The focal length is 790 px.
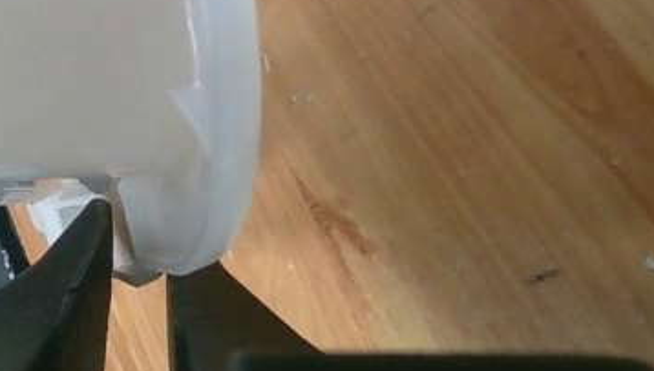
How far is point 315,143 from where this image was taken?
16.1cm

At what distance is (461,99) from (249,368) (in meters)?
0.100

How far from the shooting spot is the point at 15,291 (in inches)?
3.67

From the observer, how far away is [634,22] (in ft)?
0.348

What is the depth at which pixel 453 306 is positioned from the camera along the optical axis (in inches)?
5.68

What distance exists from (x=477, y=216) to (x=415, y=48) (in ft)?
0.095

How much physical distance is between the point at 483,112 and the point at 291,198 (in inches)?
2.19

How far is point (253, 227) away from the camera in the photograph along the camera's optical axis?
0.186 meters

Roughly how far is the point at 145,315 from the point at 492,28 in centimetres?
16.5

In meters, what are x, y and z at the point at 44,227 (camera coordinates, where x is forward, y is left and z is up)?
(0.306, 0.114, -0.018)

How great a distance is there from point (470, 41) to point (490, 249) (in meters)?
0.034

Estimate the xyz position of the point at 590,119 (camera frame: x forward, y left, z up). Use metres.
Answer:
(0.115, -0.035, 0.009)

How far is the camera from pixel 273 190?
0.578 ft

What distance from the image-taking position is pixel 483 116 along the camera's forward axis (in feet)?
0.420

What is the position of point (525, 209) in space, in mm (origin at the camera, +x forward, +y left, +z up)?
(127, -29, -3)

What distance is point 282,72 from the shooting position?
162 mm

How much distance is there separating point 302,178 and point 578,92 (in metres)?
0.066

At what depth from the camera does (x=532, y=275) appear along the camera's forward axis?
0.426 feet
